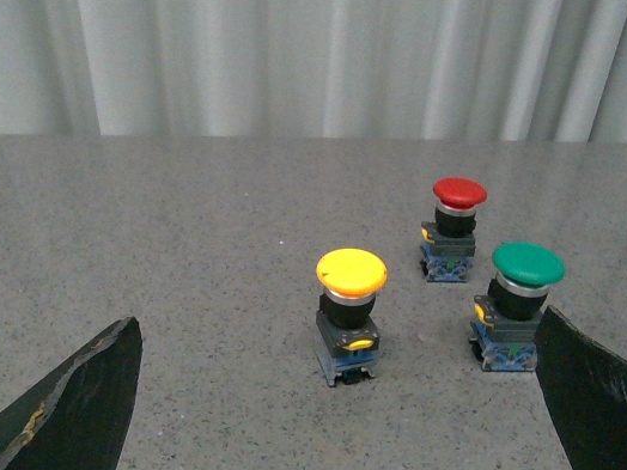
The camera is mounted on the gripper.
the surface at [347, 18] depth - 60.3 centimeters
the surface at [400, 141] z-depth - 67.9 centimeters
the surface at [1, 162] distance from viewpoint - 57.5 centimeters
measured depth of the surface at [208, 260] - 39.7 centimeters
the surface at [249, 384] / the surface at [622, 85] distance - 66.9 centimeters
